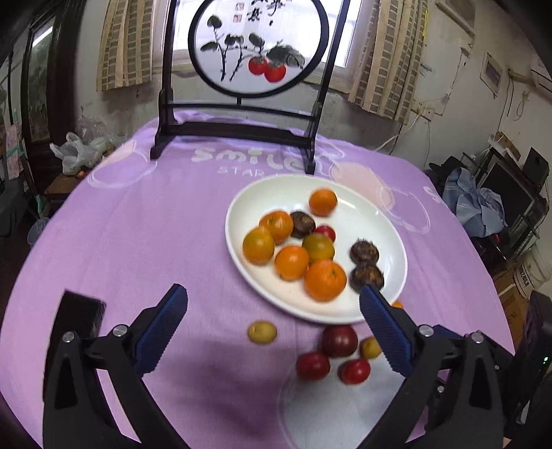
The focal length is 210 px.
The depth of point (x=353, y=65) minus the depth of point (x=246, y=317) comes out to 23.1 inches.
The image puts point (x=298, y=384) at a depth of 6.4 inches.
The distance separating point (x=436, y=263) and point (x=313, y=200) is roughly 10.4 inches.
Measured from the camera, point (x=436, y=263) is 11.9 inches away.
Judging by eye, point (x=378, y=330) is 3.3 inches from the camera.
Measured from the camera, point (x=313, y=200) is 12.1 inches away.
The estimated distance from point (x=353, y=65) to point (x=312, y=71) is 31.4 inches.
